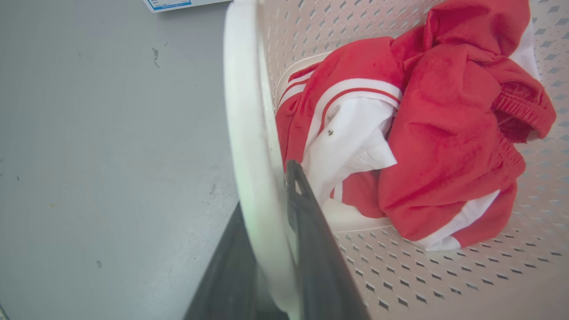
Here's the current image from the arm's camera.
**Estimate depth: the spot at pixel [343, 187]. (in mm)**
Roughly 236 mm from the viewpoint.

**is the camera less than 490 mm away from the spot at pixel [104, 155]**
Yes.

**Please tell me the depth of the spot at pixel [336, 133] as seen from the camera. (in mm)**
Approximately 187 mm.

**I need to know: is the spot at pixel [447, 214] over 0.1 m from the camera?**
Yes.

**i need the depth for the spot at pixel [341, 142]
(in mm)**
It's 188 mm away.

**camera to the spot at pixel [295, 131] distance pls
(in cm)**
I'd say 22.2 cm.

